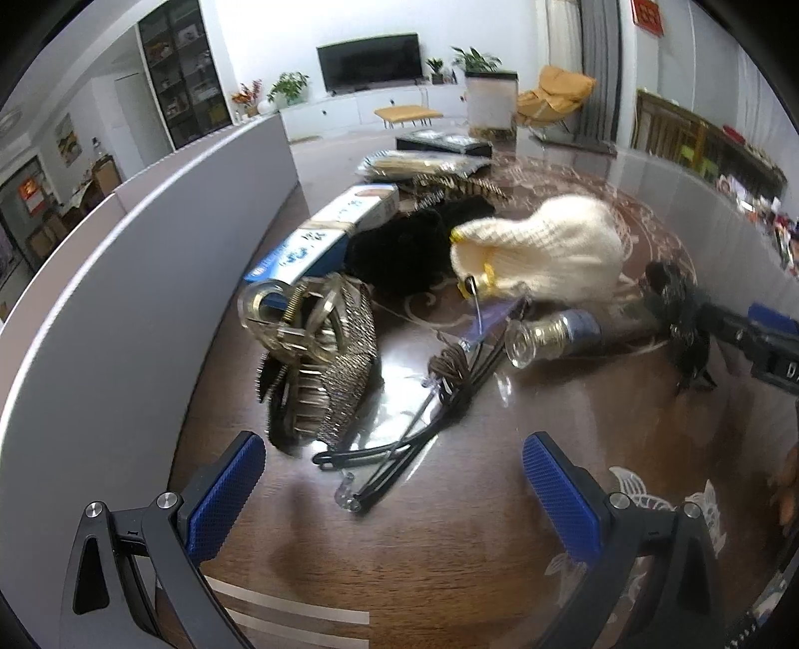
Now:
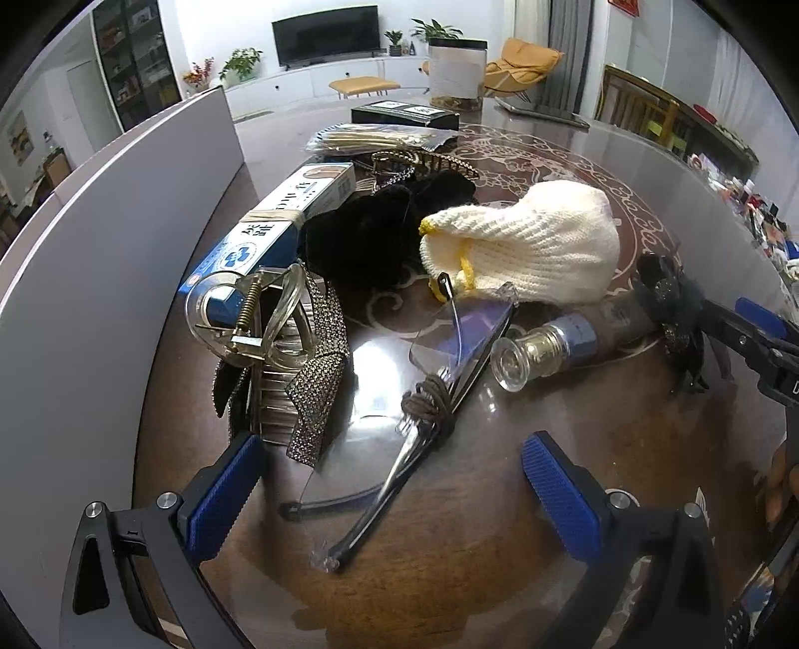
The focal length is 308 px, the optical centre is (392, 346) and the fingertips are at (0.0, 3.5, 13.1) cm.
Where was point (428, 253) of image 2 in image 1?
[457, 258]
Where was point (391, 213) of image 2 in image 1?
[422, 231]
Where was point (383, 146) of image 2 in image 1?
[423, 172]
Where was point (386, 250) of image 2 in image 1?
[419, 260]
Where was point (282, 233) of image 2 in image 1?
[337, 239]
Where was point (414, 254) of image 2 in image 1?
[446, 262]
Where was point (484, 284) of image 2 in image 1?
[503, 285]
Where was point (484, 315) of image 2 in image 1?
[503, 311]
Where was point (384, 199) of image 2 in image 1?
[418, 220]
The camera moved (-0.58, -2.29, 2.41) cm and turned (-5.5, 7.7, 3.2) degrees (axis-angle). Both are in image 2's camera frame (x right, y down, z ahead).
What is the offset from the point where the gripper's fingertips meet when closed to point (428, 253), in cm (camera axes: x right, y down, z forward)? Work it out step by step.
Match in image 1: (457, 258)
Lens distortion: small
With the camera's turn undone = (457, 258) rotated by (5.5, -7.7, -3.2) degrees = (410, 225)
Shift in y = 225 - 253 = -28 px
Pixels from centre = 225 - 346 = -121 px
Depth = (focal length · move down - pixels from centre · move ahead) / shift = (308 · (-2.29) - (-121) · 2.41) / (-28) = (-705.32 - (-291.61)) / (-28) = -413.71 / (-28) = 14.8 cm
Right of the camera = (x - centre x) · depth / focal length = (428 - 392) · 14.8 / 308 = 1.7 cm
Down from the camera = (y - centre y) · depth / focal length = (253 - 346) · 14.8 / 308 = -4.5 cm
From the fingertips = (right, down, depth) - fingertips = (1.7, -4.5, 14.8) - (0.0, 3.5, 13.1) = (1.7, -8.0, 1.7) cm
Between the fingers? no
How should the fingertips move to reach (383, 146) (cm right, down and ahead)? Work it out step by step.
Match in image 1: (423, 172)
Lens distortion: too large to triangulate
Depth ≈ 19.2 cm
Right of the camera ≈ -0.6 cm
Down from the camera ≈ -14.7 cm
From the fingertips = (right, down, depth) - fingertips = (-0.6, -14.7, 19.2) - (0.0, 3.5, 13.1) = (-0.6, -18.2, 6.1) cm
Between the fingers? no
